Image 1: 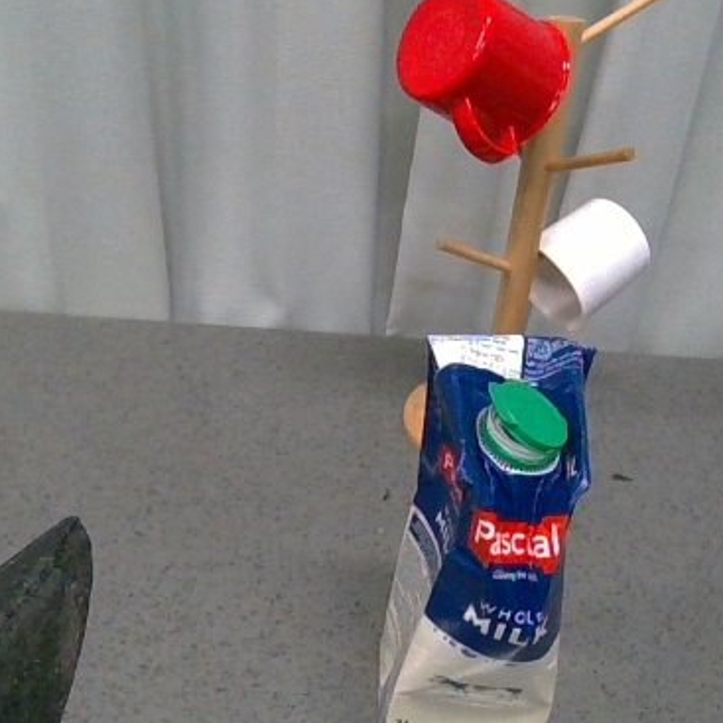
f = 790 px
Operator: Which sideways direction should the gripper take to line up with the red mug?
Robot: right
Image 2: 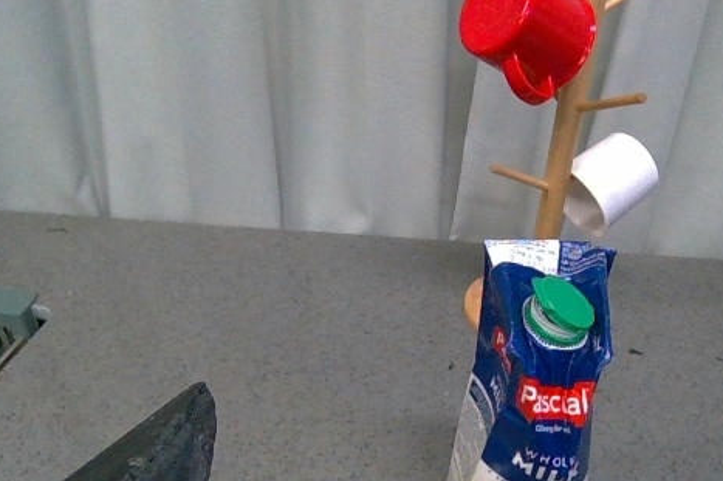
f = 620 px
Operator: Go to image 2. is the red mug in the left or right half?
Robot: right
